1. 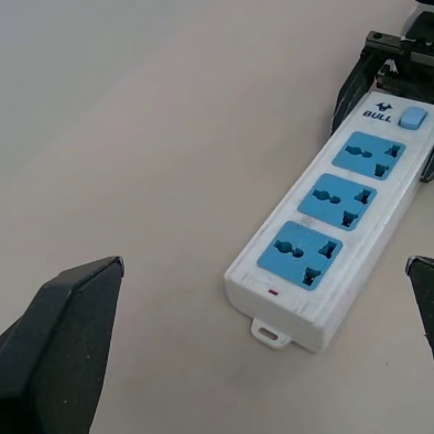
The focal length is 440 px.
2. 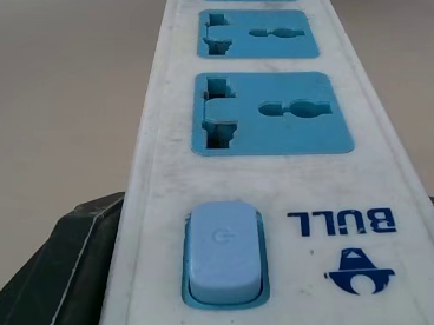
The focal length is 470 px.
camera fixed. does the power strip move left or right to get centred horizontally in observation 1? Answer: left
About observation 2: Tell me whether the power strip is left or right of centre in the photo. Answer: right
